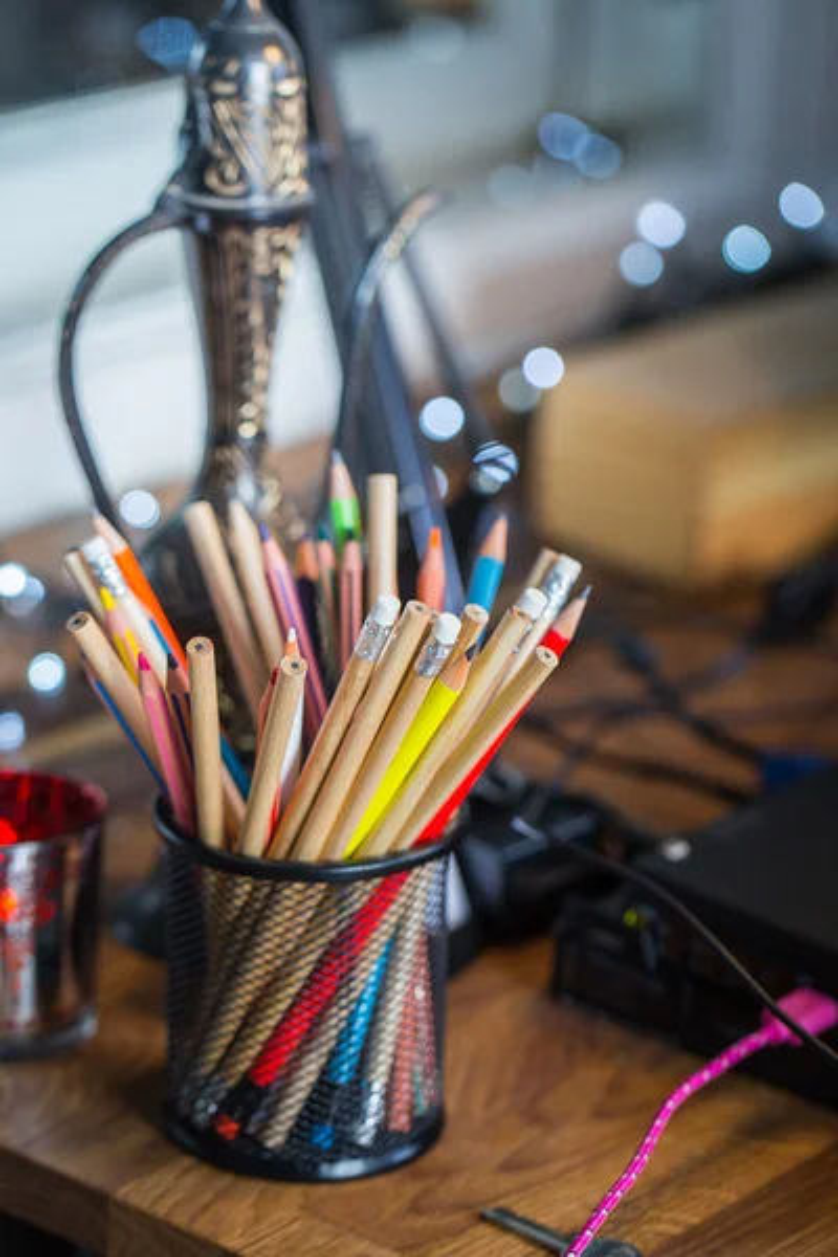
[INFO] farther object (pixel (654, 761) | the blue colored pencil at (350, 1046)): pixel (654, 761)
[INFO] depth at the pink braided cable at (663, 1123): 106.5 centimeters
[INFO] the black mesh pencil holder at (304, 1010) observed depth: 102.9 centimeters
